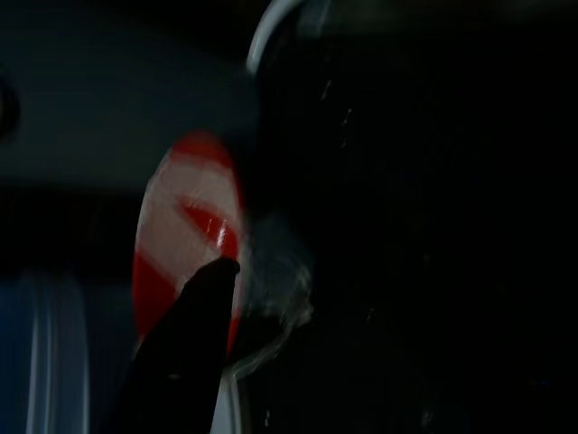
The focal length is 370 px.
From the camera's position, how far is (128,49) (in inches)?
8.31

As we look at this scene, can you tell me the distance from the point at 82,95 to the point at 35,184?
0.059 meters

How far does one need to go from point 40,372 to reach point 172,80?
0.580 ft

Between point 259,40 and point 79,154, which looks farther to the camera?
point 259,40

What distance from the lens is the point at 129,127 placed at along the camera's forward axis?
0.690ft

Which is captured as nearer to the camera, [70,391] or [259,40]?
[70,391]

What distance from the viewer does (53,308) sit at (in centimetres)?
21.4

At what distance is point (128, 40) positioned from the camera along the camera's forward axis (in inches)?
8.41

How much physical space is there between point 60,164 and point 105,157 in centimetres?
2.2

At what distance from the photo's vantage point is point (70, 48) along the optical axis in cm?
18.7

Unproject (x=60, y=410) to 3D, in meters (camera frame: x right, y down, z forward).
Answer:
(-0.117, 0.096, 0.186)

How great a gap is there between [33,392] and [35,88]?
15.0 centimetres

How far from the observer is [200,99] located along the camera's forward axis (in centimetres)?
23.9

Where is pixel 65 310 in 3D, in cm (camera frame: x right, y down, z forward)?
(-13.5, 5.4, 21.8)

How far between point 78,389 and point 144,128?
14.7 centimetres

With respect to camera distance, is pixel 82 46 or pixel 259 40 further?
pixel 259 40

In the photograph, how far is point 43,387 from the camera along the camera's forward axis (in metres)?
0.185

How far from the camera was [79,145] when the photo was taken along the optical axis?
0.199m

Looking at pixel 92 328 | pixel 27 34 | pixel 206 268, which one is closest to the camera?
pixel 206 268

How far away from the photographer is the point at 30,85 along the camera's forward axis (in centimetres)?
17.6

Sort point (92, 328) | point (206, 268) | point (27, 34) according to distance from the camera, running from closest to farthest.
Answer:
1. point (206, 268)
2. point (27, 34)
3. point (92, 328)

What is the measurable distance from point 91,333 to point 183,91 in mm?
161

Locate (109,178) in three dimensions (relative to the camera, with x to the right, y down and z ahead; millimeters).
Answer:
(-111, -25, 222)
